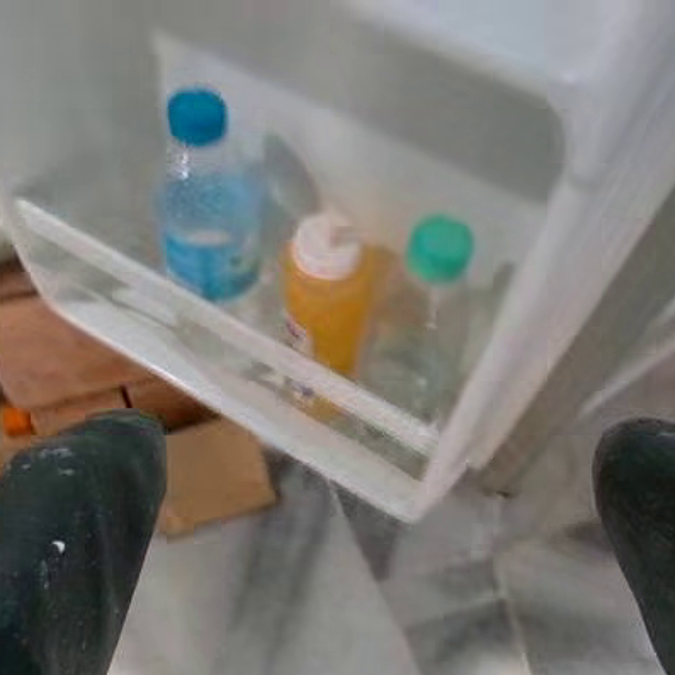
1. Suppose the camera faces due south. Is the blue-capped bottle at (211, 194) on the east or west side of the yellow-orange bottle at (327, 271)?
east
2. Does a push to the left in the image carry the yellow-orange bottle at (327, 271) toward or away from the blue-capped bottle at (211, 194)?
toward
